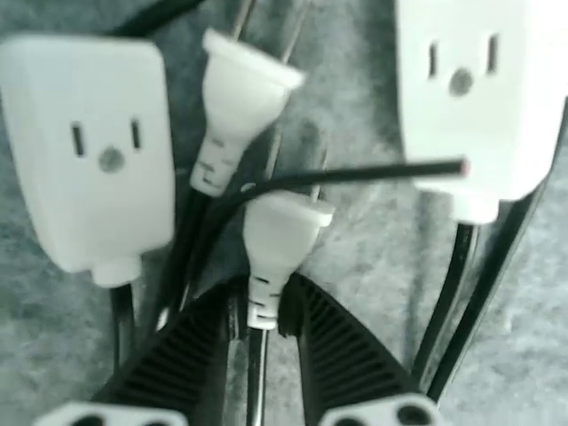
Q1. The point at [412, 171] is less than 3.6 cm from camera, true? (yes/no)
A1. No.

Q2. What's the z-distance of the point at [482, 230] from the camera (cm)?
A2. Around 10.7 cm.

Q3. how far the point at [503, 341] from the point at [421, 286]
Measure in cm.
A3. Around 3.1 cm.

Q4. Check whether the distance from the camera to the point at [302, 219] is below 17 cm. (yes/no)
A4. Yes.

Q5. Could you estimate how far the point at [503, 341] is from the camera (cm)?
A5. Around 11.8 cm.

Q6. Estimate the distance that separates the point at [302, 219] and the point at [482, 230]. Measure in cm.
A6. Around 5.0 cm.

Q7. How far does the point at [421, 286] lie from the point of view of this shot (cm)?
A7. Around 11.2 cm.

